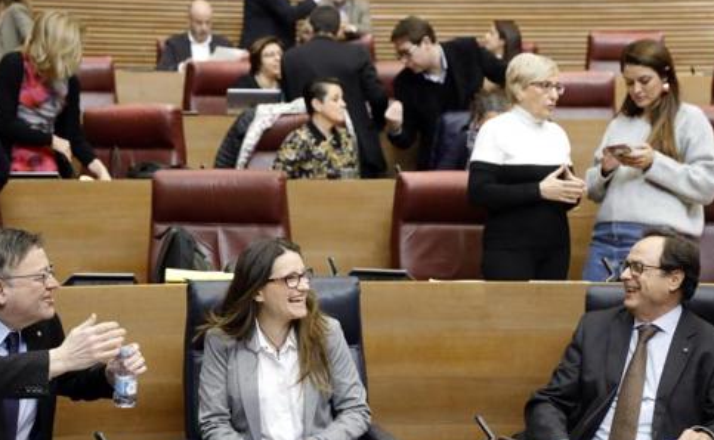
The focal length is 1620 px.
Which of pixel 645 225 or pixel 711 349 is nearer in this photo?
pixel 711 349

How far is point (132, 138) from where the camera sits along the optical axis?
22.3ft

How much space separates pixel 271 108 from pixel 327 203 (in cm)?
102

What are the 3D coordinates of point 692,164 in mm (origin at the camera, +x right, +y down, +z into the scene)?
(1041, -172, 5012)

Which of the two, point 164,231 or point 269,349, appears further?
point 164,231

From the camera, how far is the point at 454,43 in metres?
6.84

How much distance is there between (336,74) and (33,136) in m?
1.53

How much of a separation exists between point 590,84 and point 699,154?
308cm

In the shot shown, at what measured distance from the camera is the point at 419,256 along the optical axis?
18.2 ft

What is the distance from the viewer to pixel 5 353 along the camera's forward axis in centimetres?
365

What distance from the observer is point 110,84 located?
8.81 m

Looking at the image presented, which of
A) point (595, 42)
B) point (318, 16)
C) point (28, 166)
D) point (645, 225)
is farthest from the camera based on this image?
point (595, 42)

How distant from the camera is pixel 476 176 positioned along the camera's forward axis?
509 centimetres

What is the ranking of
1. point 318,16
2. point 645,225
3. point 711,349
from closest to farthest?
point 711,349, point 645,225, point 318,16

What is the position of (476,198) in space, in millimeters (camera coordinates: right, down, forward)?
(375, -67, 5069)

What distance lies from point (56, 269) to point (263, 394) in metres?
1.84

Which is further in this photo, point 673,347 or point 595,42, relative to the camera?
point 595,42

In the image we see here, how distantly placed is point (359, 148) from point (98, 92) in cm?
244

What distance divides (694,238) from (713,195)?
0.19 meters

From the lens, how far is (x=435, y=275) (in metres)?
5.54

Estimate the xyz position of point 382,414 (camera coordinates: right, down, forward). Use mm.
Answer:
(70, 540, 4504)

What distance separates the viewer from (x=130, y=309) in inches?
168

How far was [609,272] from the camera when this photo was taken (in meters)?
4.85
